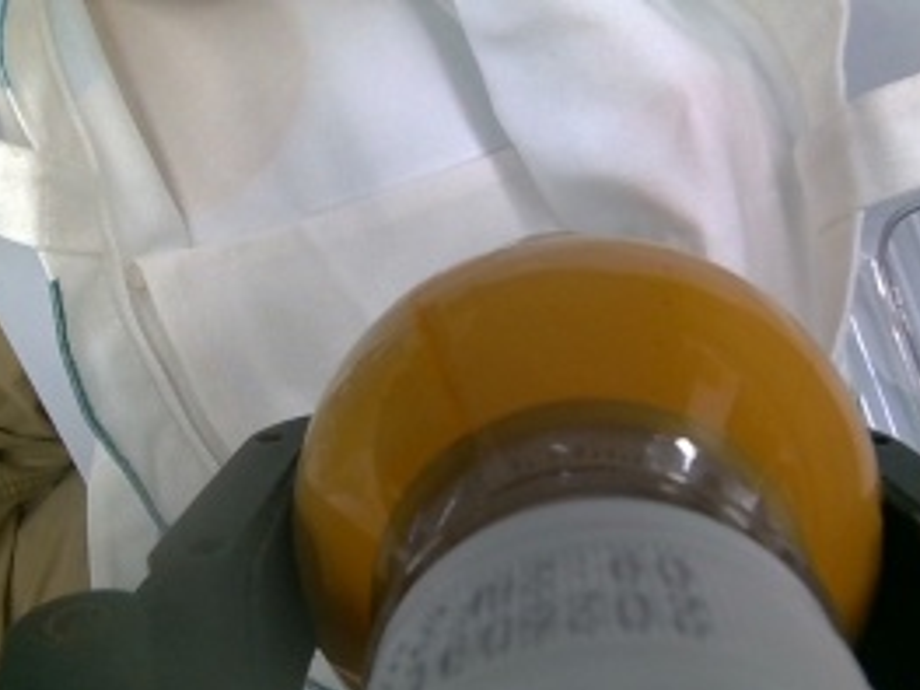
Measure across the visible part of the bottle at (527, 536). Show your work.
Real span ~ 6.5 cm
Edges: (299, 538), (876, 535)
Span in the image = sqrt((876 - 299)**2 + (538 - 535)**2) = 577 px
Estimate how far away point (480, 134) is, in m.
0.255
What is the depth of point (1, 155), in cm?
18.1
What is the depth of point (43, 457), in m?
0.444
